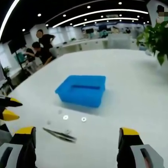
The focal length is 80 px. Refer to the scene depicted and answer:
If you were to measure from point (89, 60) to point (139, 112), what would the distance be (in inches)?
22.63

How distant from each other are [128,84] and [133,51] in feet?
2.073

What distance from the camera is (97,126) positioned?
7.98 inches

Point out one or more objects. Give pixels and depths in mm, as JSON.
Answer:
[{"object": "tweezers", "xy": [60, 134], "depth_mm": 194}, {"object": "container", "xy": [82, 89], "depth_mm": 354}]

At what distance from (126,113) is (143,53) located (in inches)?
31.07

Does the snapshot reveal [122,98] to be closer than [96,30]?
Yes

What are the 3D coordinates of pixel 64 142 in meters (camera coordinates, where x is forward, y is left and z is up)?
(0.172, 0.049, -0.157)

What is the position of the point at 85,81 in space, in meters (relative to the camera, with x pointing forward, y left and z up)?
(0.351, -0.005, 0.010)

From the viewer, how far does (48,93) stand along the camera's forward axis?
37.9 centimetres

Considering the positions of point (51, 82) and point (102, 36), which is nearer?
point (51, 82)

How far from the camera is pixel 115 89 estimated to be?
1.029ft

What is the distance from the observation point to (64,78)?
48.3 cm

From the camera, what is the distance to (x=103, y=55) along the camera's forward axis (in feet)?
2.399

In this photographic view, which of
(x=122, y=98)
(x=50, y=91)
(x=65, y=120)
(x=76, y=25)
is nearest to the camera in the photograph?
(x=65, y=120)

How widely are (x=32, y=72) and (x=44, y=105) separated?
2218 mm

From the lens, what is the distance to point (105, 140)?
16.3cm

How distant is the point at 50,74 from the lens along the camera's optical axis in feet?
1.961

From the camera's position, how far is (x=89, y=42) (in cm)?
236.6
